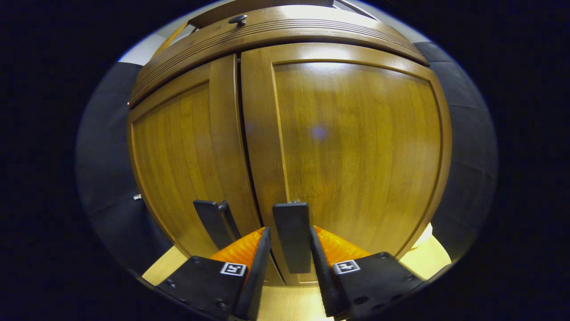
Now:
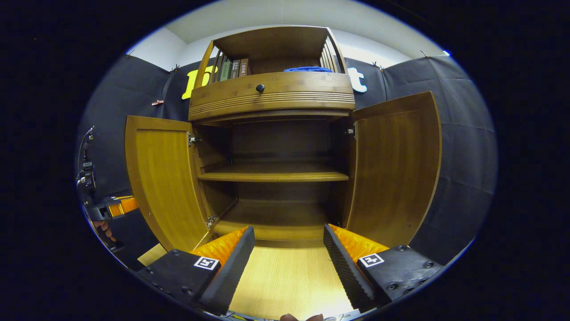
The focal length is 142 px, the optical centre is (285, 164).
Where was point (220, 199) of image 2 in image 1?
hidden
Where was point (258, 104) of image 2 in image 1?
[228, 42]
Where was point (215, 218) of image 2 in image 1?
hidden
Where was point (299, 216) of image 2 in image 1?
hidden
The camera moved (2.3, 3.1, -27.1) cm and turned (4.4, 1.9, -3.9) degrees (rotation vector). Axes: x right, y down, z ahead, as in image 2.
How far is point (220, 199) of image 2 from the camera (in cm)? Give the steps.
Match in image 1: hidden, so can't triangulate
Depth ≈ 61.2 cm
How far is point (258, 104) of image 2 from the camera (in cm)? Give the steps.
Match in image 1: (228, 42)
Lens distortion: too large to triangulate
Depth ≈ 37.4 cm
